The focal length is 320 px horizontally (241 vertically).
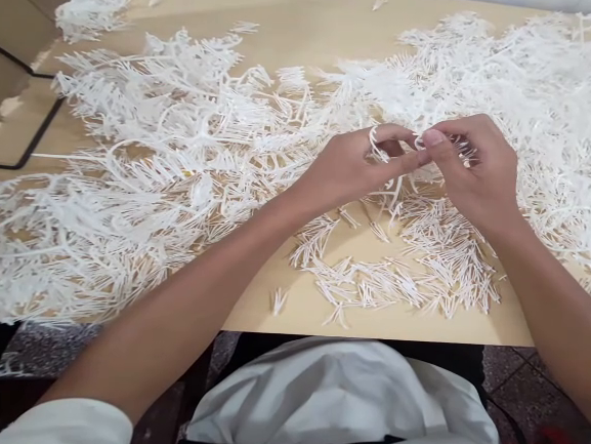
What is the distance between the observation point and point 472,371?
1.413 ft

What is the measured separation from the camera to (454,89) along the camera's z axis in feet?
1.151

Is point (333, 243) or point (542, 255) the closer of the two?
point (542, 255)

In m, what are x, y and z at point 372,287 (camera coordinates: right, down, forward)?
(0.075, 0.083, 0.309)

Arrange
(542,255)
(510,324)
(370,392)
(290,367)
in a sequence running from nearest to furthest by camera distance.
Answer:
(542,255), (510,324), (370,392), (290,367)

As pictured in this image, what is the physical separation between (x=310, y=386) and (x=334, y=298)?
0.160m

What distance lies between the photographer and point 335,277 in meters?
0.316

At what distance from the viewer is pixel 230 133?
337 mm

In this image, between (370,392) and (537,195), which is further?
(370,392)

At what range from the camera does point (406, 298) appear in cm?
30.5

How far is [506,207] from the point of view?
0.780ft

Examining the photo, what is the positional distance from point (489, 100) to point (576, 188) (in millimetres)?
168

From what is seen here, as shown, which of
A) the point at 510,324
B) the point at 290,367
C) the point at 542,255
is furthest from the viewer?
the point at 290,367

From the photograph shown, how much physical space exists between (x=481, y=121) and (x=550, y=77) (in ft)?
0.798

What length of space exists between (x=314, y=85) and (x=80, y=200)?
281 millimetres

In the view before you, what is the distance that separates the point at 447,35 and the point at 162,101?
1.221ft

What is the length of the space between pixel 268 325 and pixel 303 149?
0.234 meters

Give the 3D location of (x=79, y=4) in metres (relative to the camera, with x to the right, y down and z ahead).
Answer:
(-0.249, -0.340, 0.412)

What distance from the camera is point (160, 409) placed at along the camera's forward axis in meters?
0.515

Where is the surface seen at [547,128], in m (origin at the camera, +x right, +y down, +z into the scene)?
(0.291, -0.143, 0.320)

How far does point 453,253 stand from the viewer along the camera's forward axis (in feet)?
1.014

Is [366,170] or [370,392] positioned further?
[370,392]

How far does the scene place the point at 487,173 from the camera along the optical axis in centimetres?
23.1
